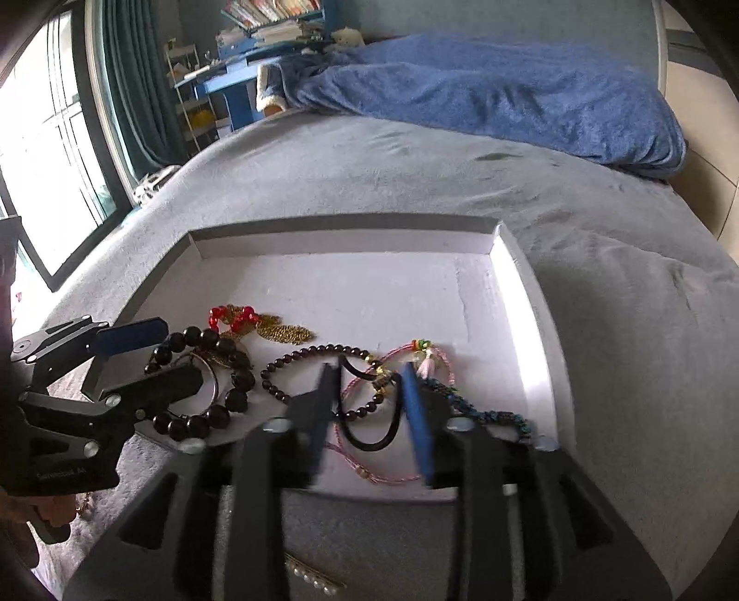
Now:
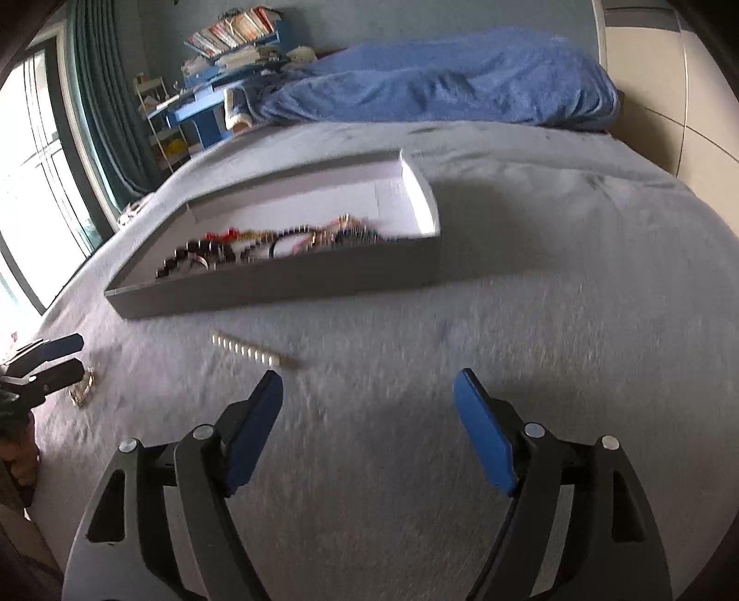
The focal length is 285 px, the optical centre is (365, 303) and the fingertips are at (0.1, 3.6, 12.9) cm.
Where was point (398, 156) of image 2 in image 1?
[493, 228]
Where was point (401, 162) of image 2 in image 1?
[495, 236]
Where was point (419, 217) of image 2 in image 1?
[520, 357]
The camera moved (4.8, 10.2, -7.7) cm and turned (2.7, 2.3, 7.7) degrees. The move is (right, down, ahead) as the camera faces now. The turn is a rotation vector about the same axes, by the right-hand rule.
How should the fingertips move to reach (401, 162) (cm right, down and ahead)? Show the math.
In image 1: (495, 236)
Lens distortion: too large to triangulate
Depth ~ 29.0 cm
Right of the camera ~ 4.0 cm
Down from the camera ~ -15.9 cm
From the fingertips = (right, down, depth) - fingertips = (4.0, -15.9, 29.0) - (0.1, 3.6, 12.9) = (3.9, -19.5, 16.1) cm
Between the fingers? no
